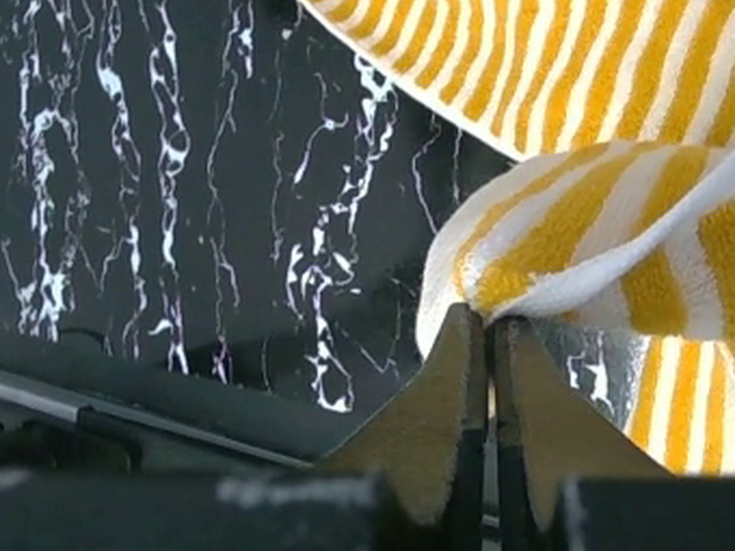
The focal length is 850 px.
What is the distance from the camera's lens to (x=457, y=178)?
39.0 centimetres

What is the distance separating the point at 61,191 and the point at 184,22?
0.544 ft

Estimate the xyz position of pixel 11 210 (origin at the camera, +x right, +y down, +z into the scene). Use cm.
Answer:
(-25.1, -4.8, 64.8)

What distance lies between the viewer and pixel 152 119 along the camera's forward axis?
0.534 meters

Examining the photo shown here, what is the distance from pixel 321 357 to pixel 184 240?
12.3 centimetres

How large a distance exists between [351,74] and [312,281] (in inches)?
4.35

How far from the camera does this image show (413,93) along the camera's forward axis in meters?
0.387

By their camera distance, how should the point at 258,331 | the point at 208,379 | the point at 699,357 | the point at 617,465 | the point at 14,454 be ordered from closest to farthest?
the point at 617,465 < the point at 699,357 < the point at 258,331 < the point at 208,379 < the point at 14,454

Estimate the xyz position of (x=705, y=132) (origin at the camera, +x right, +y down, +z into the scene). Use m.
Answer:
(0.122, -0.051, 0.291)

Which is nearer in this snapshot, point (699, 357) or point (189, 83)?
point (699, 357)

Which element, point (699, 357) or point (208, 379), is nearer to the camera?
point (699, 357)

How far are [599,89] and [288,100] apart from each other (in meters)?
0.195

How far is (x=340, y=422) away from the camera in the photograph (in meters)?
0.457

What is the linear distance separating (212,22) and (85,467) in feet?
0.986

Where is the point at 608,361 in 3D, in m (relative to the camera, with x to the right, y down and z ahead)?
(0.101, 0.037, 0.349)

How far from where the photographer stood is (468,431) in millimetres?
93

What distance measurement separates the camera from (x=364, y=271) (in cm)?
43.4

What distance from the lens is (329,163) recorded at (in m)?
0.441

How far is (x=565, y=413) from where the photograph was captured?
9.4 centimetres

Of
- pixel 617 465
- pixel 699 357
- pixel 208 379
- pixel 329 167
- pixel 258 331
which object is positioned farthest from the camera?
pixel 208 379

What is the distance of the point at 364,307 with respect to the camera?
0.436 m

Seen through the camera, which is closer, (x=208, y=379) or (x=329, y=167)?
(x=329, y=167)

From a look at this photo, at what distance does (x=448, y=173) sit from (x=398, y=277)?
0.195 feet
